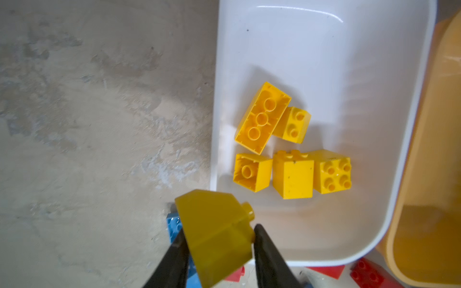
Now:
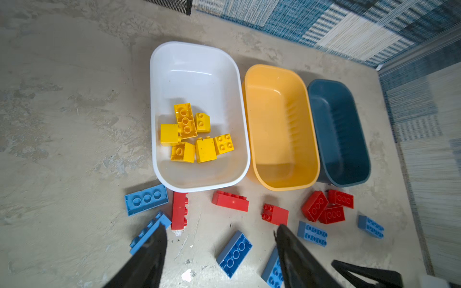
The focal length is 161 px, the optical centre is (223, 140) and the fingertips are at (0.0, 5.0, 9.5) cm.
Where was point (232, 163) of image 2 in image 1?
[338, 212]
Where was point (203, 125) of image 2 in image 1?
[297, 135]
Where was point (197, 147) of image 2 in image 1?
[282, 172]
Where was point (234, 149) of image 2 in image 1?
[349, 188]
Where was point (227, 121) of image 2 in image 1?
[343, 121]
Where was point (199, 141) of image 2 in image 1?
[289, 164]
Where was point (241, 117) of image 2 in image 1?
[398, 131]
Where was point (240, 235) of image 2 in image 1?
out of view
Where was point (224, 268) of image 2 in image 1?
out of view
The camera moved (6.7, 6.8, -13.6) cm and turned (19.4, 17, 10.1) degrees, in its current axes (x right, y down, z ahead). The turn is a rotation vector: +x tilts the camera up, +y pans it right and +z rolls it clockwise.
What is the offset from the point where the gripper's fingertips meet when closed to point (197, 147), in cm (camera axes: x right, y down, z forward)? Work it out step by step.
Same point in image 1: (282, 172)
Lens distortion: small
Corrected for the turn = (282, 172) rotated by (-19.4, -17, -10.1) degrees = (245, 223)
Parallax in y = 223 - 147 = 76 px
Pixels from centre = 223 - 140 = 83 px
Depth = (focal length × move down - pixels from centre × move ahead) / parallax = (161 × 6.8 - 83 × (-13.6)) / 76 = (1094.8 - (-1128.8)) / 76 = 2223.6 / 76 = 29.3 cm
Right of the camera = (x - centre x) × depth / focal length = (197 - 223) × 29.3 / 161 = -4.7 cm
Down from the camera = (y - centre y) × depth / focal length = (147 - 140) × 29.3 / 161 = 1.3 cm
From the fingertips = (right, down, depth) - fingertips = (-4.7, 1.3, 29.3) - (0.0, 5.0, 9.5) = (-4.7, -3.7, 19.8) cm
Between the fingers? no
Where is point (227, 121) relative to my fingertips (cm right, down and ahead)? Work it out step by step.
Same point in image 1: (343, 121)
Lens distortion: small
Corrected for the turn = (343, 121) rotated by (-19.4, -17, -10.1) degrees = (281, 161)
Parallax in x = 281 - 227 = 54 px
Pixels from centre = 281 - 223 = 58 px
Depth = (focal length × move right - pixels from centre × move ahead) / parallax = (161 × 6.7 - 58 × (-13.6)) / 54 = (1078.7 - (-788.8)) / 54 = 1867.5 / 54 = 34.6 cm
Right of the camera ≈ 0.9 cm
Down from the camera ≈ -3.7 cm
From the fingertips = (right, down, depth) - fingertips = (0.9, -3.7, 34.6) - (0.0, 5.0, 9.5) = (0.9, -8.7, 25.1) cm
Between the fingers? no
